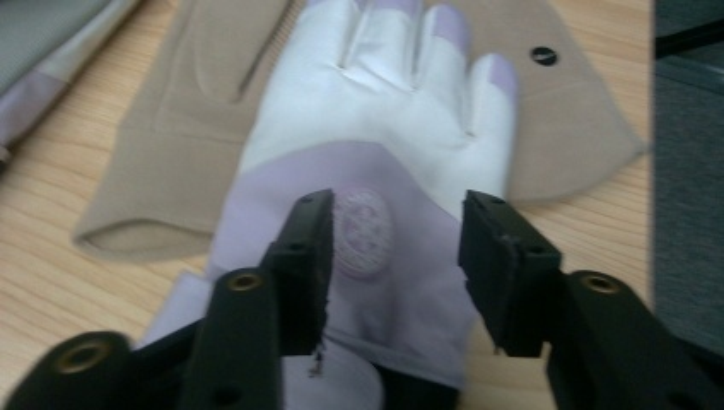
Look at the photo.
Give me the depth of the white glove near (385, 128). No need to be exact. Answer in a sentence.
Answer:
The white glove near (385, 128) sits about 6 inches away.
Work out how far the surface at (188, 269) is from the camera's viewpoint. No need to be exact. Answer in a sentence.
Answer:
Its depth is about 6 inches.
How far away does the surface at (659, 110) sit from the point where this was shot? No need to be exact. Answer in a sentence.
Answer:
I'd say 38 inches.
Under 20 inches from the camera, the surface at (711, 134)? Return a boolean.
Answer:
false
Could you estimate how far the surface at (79, 89) is from the camera? No need to be exact. Answer in a sentence.
Answer:
It's roughly 7 inches from the lens.
What depth would a depth sensor at the camera report for the surface at (301, 369)? No need to be exact. Tell me briefly.
Answer:
Depth: 4 inches.
Between the surface at (301, 369) and the white glove near (385, 128), what's the distance? No need to be exact. Tell me briefly.
Answer:
Approximately 4 inches.
How far off is the surface at (484, 110) from whoever took this picture? No need to be exact. Answer in a sentence.
Answer:
It's about 6 inches away.
